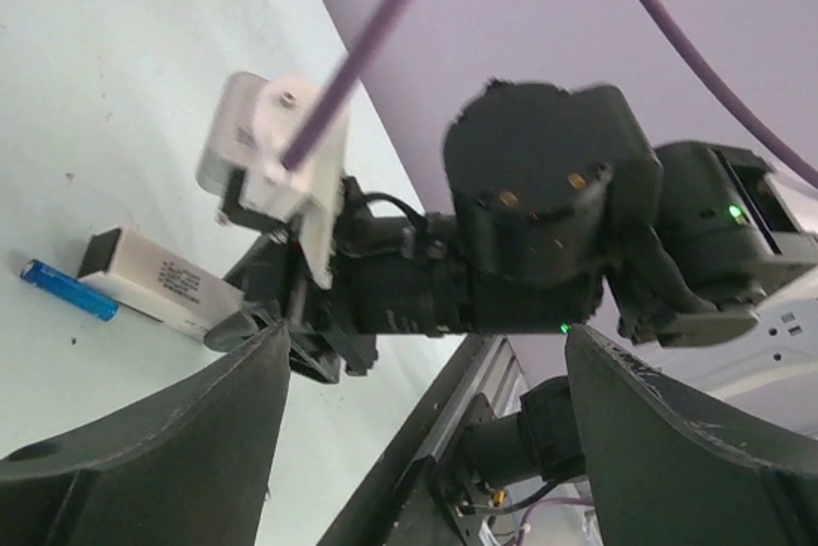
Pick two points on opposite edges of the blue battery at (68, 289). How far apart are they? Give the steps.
Real size ≈ 4.5 cm
Opposite edges: (25, 267), (116, 313)
Size in the image = sqrt((116 - 25)^2 + (313 - 267)^2) = 102 px
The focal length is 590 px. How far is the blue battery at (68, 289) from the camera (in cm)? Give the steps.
Distance from the camera = focal length * real size / size in the image = 590 * 4.5 / 102 = 26.0 cm
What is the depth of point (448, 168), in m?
0.197
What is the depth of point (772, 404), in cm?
78.3
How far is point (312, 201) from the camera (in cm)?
21.7
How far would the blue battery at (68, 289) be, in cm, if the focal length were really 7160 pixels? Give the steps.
Distance from the camera = focal length * real size / size in the image = 7160 * 4.5 / 102 = 315.9 cm
